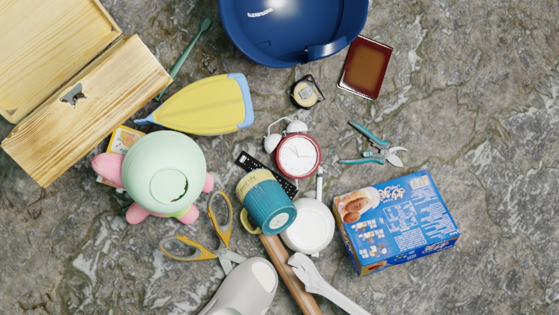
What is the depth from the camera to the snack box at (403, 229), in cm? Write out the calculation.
Edges: (342, 238), (446, 205)
True size parallel to the image plane ≈ 21.6 cm
Apparent size = sqrt((446 - 342)^2 + (238 - 205)^2) = 109 px
Focal length ≈ 590 px
Distance from the camera = focal length * true size / apparent size = 590 * 21.6 / 109 = 116.9 cm
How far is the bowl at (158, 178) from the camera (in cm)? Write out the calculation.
Edges: (168, 130), (168, 216)
True size parallel to the image plane ≈ 14.9 cm
Apparent size = 216 - 130 = 86 px
Distance from the camera = focal length * true size / apparent size = 590 * 14.9 / 86 = 102.2 cm
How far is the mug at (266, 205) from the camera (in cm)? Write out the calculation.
Edges: (243, 177), (281, 232)
True size parallel to the image plane ≈ 13.0 cm
Apparent size = sqrt((281 - 243)^2 + (232 - 177)^2) = 67 px
Distance from the camera = focal length * true size / apparent size = 590 * 13.0 / 67 = 114.5 cm
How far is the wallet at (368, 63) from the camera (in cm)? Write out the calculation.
Edges: (373, 39), (355, 94)
True size parallel to the image plane ≈ 11.7 cm
Apparent size = sqrt((373 - 355)^2 + (94 - 39)^2) = 58 px
Distance from the camera = focal length * true size / apparent size = 590 * 11.7 / 58 = 119.0 cm
